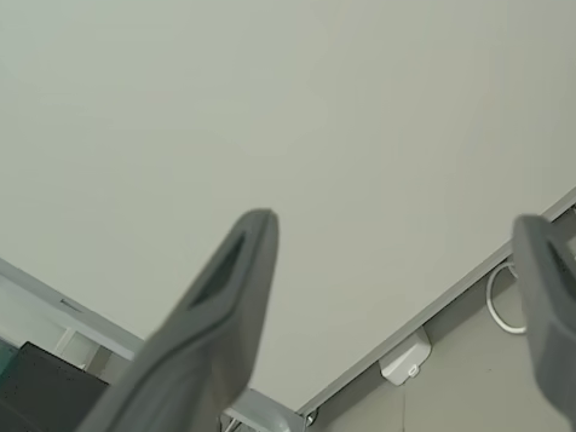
Q: How far from the camera would you say the point at (x=92, y=277) is? Round it.
A: Approximately 39 inches.
Q: How far from the camera would you say the point at (x=352, y=122) is? Round it.
A: Maybe 30 inches.
Q: which one is more distant the point at (x=530, y=21) or the point at (x=294, y=156)
A: The point at (x=294, y=156), by depth.
